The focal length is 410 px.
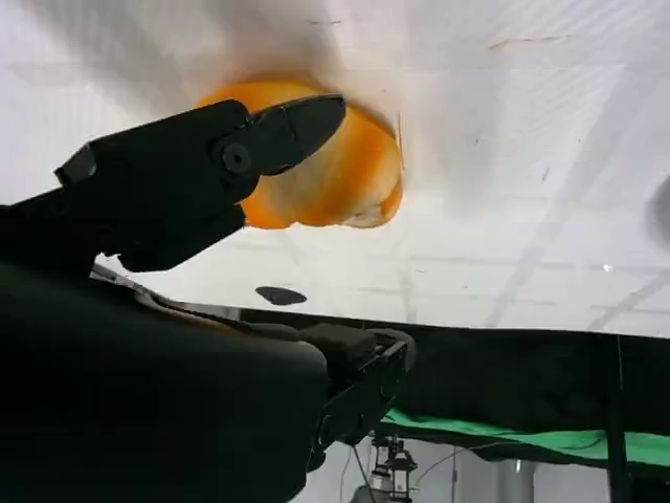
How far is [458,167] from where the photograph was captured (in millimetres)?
193

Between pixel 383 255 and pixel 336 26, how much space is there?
7.58 inches

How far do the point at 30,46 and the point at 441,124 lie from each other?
16.7cm

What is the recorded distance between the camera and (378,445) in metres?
1.222

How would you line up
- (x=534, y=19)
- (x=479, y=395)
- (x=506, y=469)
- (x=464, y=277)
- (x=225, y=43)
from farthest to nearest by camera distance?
1. (x=506, y=469)
2. (x=479, y=395)
3. (x=464, y=277)
4. (x=225, y=43)
5. (x=534, y=19)

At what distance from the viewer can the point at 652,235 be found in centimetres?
22.2

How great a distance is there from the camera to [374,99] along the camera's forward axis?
161 mm

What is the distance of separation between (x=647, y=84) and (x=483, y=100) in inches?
2.04

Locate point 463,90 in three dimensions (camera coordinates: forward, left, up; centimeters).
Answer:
(15.0, -4.7, 6.1)

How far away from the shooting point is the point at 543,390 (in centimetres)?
70.2

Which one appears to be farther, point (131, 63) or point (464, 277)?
point (464, 277)

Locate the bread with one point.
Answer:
(336, 178)

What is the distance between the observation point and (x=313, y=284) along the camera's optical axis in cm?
40.3

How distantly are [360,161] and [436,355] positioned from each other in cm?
66.0

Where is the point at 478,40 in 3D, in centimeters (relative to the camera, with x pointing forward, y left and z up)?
(13.0, -4.6, 6.9)

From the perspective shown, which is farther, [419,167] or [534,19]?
[419,167]

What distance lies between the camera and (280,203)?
15.9 centimetres

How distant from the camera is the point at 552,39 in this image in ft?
0.412
